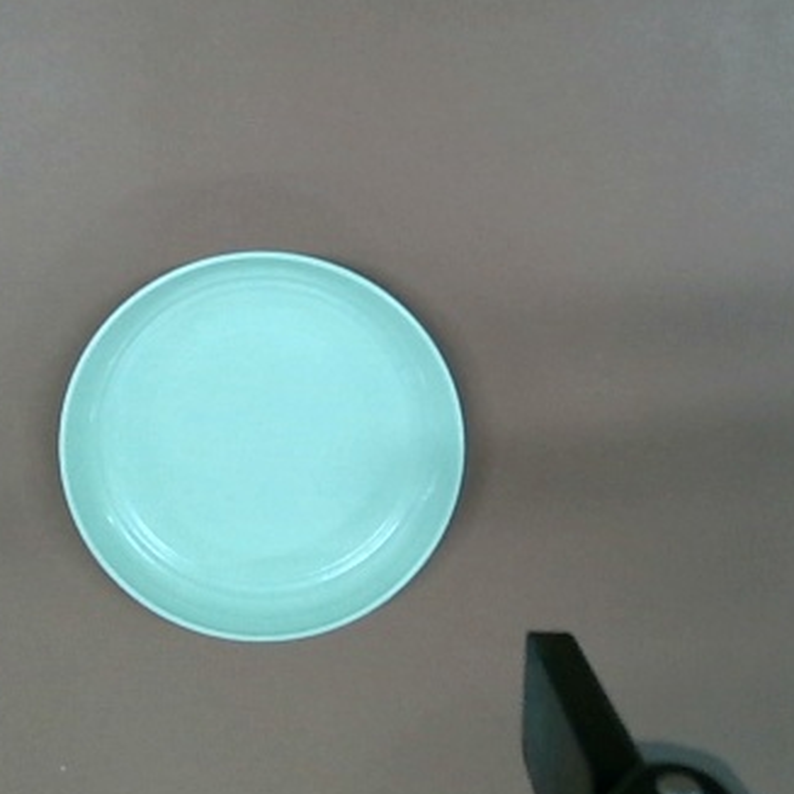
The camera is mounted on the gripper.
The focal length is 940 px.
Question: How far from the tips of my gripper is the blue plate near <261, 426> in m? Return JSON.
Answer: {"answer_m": 0.317}

